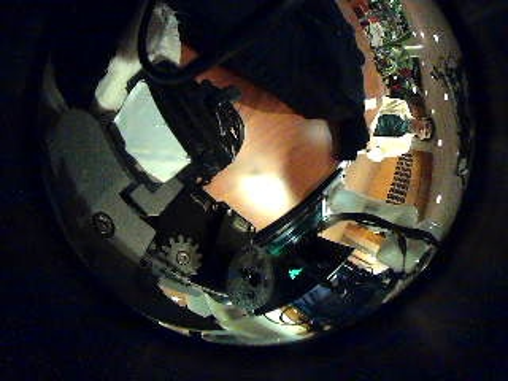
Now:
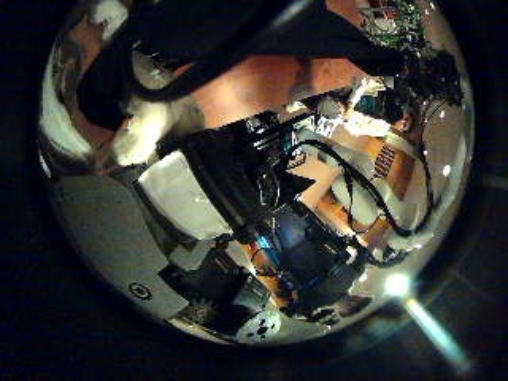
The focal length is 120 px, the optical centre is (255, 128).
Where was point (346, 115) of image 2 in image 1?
[368, 145]
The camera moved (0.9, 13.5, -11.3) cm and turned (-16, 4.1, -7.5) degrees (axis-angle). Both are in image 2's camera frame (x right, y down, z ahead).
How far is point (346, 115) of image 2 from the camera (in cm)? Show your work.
In image 1: (368, 145)
Lens distortion: too large to triangulate
Depth by eye ≈ 84.4 cm
